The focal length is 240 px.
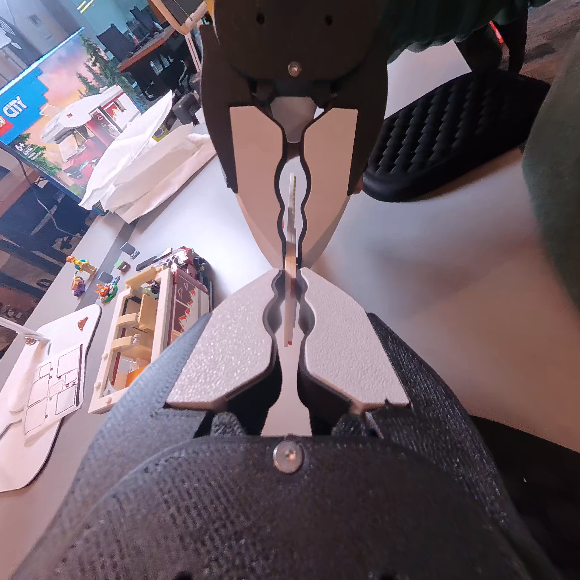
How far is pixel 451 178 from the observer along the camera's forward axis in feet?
0.757

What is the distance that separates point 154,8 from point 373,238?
14.450ft

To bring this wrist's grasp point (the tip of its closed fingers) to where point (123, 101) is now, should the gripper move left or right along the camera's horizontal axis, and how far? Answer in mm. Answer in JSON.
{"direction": "left", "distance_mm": 360}

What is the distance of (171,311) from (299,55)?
0.636 ft

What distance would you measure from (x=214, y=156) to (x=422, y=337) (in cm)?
50.1

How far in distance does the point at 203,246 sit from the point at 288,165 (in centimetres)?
17.3

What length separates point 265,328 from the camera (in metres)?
0.088

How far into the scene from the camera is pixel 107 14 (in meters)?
3.584

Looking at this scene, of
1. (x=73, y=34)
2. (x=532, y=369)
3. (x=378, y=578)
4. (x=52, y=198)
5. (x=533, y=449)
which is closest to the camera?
(x=378, y=578)

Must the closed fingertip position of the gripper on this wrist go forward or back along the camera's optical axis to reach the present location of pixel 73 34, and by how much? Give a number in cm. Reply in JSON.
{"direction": "forward", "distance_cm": 30.5}

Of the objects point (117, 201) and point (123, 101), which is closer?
point (117, 201)

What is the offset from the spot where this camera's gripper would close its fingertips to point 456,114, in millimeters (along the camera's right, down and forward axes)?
(168, -168, 101)

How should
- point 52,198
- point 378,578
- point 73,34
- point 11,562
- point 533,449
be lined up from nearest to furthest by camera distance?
point 378,578, point 533,449, point 11,562, point 73,34, point 52,198

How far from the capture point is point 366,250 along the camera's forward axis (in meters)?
0.235

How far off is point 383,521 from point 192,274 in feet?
0.907

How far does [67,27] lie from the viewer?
3605 mm

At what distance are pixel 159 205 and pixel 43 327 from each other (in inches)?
11.30

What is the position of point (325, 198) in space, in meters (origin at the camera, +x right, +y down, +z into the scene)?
(0.020, -0.052, 0.137)

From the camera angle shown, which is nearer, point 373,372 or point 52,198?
point 373,372

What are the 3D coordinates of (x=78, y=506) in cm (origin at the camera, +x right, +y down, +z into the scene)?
(-4.0, 4.1, 4.6)

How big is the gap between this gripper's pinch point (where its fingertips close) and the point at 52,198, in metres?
2.258

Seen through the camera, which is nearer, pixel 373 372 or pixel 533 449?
pixel 373 372

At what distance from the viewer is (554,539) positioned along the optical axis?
102mm

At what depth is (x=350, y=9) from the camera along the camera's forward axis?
0.347 feet

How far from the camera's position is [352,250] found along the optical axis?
241 millimetres

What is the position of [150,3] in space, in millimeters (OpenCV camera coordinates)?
(-1673, -3432, 2914)

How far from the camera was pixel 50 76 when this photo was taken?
447mm
